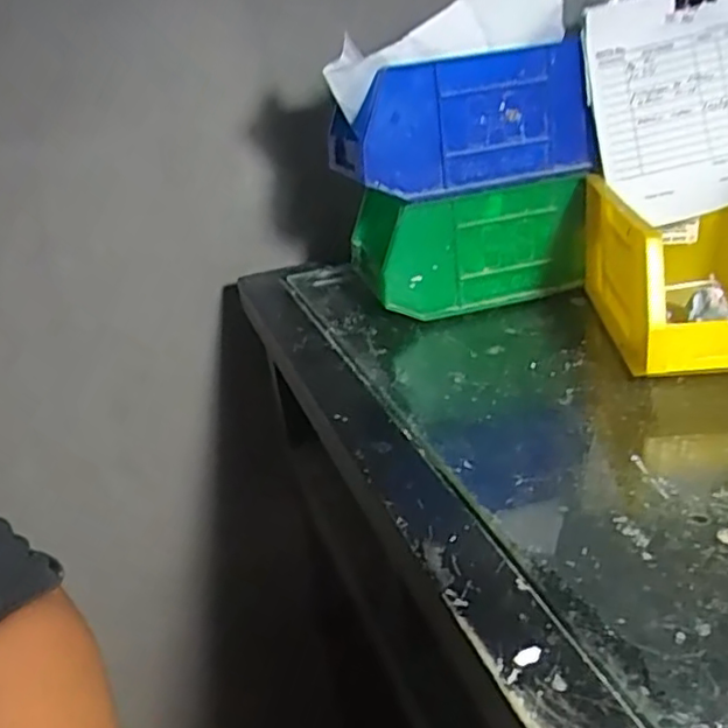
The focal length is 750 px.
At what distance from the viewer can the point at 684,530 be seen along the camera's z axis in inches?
12.25

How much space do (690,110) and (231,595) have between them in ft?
2.059

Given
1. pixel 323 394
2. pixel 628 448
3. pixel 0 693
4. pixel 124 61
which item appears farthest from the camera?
pixel 124 61

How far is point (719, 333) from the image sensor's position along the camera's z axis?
38.2cm

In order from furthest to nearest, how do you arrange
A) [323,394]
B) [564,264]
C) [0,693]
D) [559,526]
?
[564,264]
[323,394]
[559,526]
[0,693]

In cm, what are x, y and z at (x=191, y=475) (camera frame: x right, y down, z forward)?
(-18.3, 11.9, 80.0)

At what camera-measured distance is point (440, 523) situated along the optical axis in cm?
33.8

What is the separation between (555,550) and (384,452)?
0.114 meters

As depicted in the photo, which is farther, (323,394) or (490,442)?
(323,394)

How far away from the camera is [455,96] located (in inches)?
18.37

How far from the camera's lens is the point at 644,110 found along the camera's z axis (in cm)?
48.6

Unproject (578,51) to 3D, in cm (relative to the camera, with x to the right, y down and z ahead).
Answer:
(13.3, -19.4, 47.0)

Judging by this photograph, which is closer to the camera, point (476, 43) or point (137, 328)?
point (476, 43)

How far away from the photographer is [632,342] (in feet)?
1.481

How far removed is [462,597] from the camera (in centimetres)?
29.5

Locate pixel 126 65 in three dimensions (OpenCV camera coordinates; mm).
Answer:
(-206, -258, 651)

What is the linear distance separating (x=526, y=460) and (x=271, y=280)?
0.361 m

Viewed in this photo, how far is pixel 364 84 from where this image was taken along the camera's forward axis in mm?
465

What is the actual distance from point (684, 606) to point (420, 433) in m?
0.162

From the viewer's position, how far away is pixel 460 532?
1.082ft

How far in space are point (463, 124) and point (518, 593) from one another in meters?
0.301

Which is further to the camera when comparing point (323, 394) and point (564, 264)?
point (564, 264)

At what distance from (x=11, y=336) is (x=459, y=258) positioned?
1.433 feet
